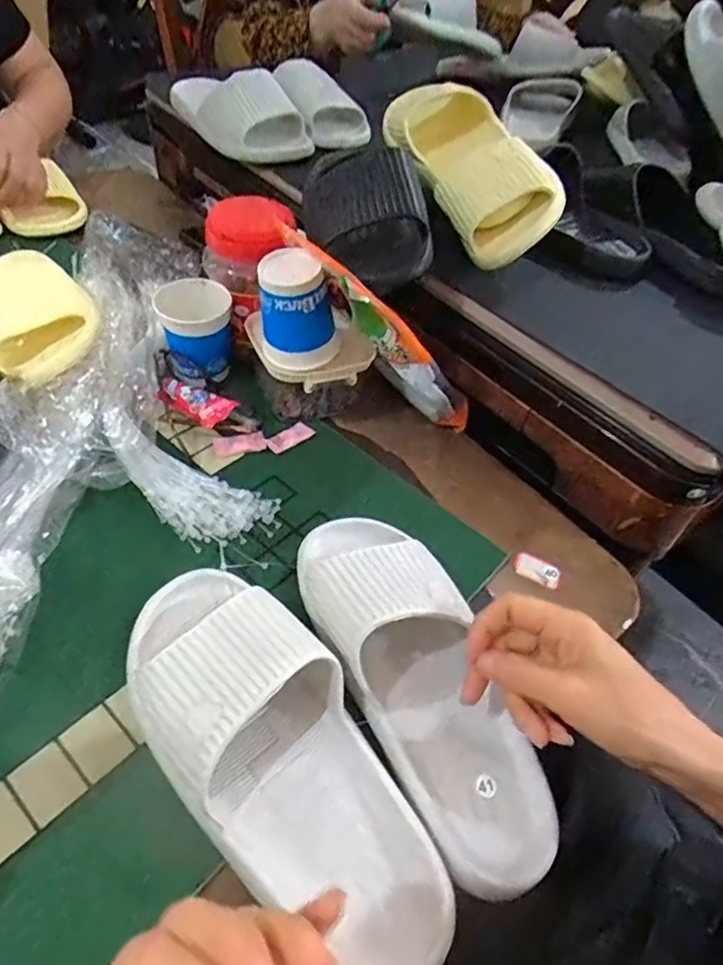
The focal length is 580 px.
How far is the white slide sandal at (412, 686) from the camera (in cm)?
37.5
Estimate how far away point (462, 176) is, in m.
0.56
